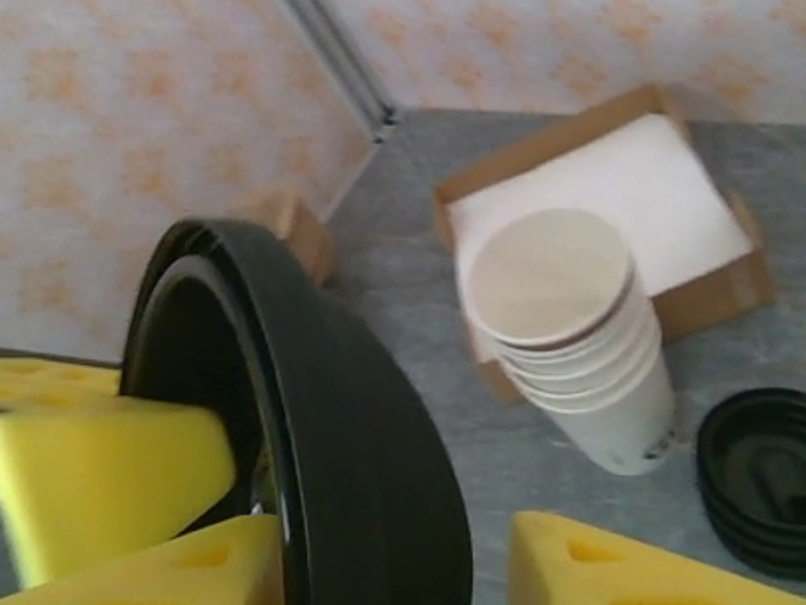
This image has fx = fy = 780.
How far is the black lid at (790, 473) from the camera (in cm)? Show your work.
Real size ≈ 9.7 cm
Edge pixels: (790, 390), (790, 578)
Apparent size = 578 − 390 = 188 px
Distance = focal length × real size ÷ apparent size = 780 × 9.7 ÷ 188 = 40.2 cm
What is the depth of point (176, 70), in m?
0.768
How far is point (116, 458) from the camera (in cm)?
12.5
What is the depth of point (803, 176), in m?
0.582
